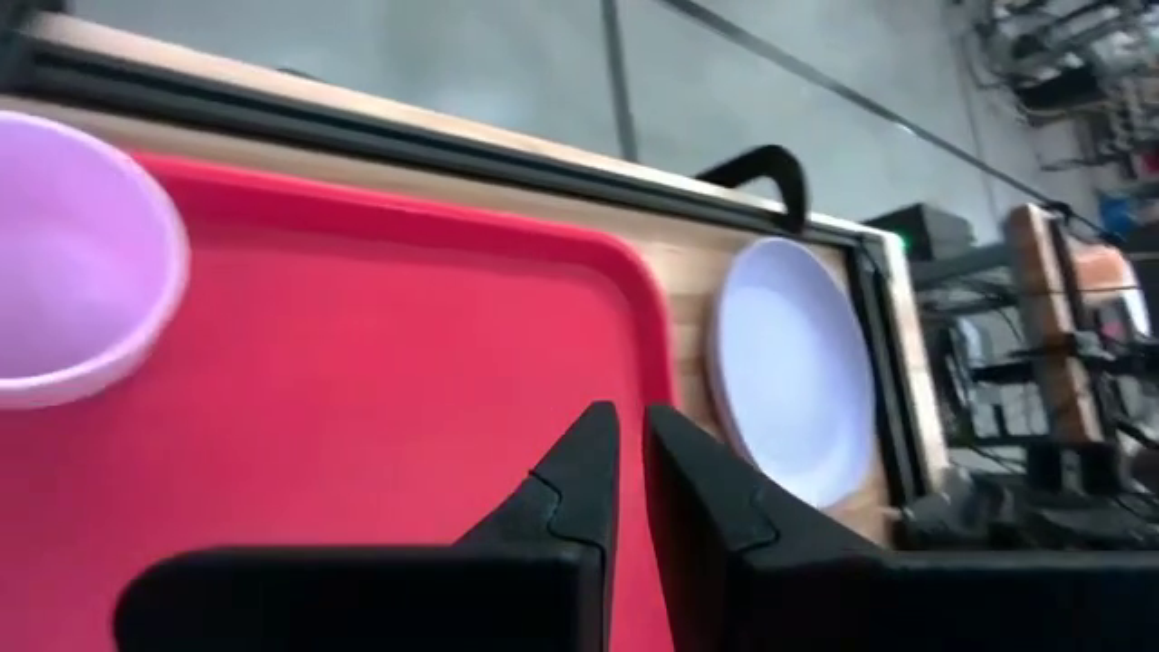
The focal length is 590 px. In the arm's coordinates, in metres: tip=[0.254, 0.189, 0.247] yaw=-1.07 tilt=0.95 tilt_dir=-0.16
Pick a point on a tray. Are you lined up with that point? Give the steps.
Tray: pixel (404, 332)
Going straight down, the gripper lands at: (278, 504)
Gap right in the picture ≈ 0.053 m
Gap up in the picture ≈ 0.101 m
Picture right, in the arm's axes = (cos(yaw), sin(yaw)) = (cos(-1.07), sin(-1.07)) = (0.480, -0.877)
Picture up, in the arm's axes = (-sin(yaw), cos(yaw)) = (0.877, 0.480)
Move = gap right * picture right + gap up * picture up = 0.053 * (0.480, -0.877) + 0.101 * (0.877, 0.480) = (0.114, 0.002) m
New position = tip + move = (0.254, 0.189) + (0.114, 0.002) = (0.368, 0.191) m
Distance to move = sqrt(0.114^2 + 0.002^2) = 0.114 m
Lined up (within 0.02 m)? 0.114 >= 0.02, so no
